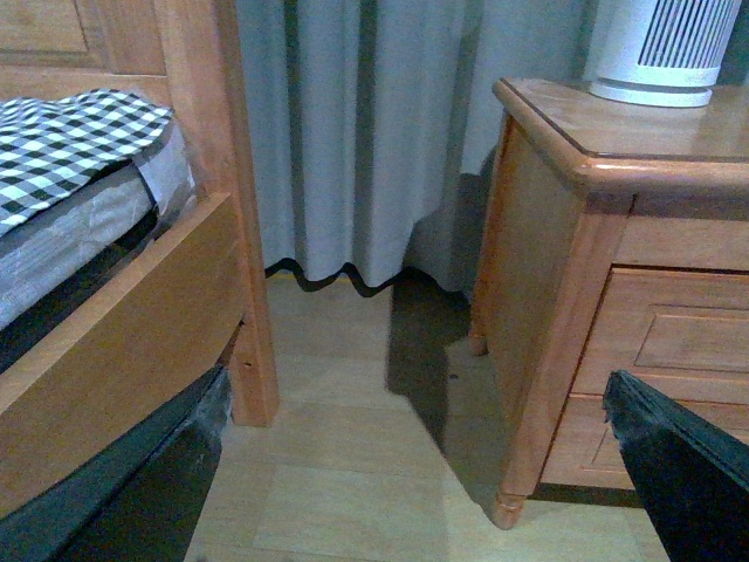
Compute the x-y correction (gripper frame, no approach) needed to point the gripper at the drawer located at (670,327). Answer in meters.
Right: 0.256m and down: 0.168m
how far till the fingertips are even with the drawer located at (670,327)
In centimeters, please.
26.3cm
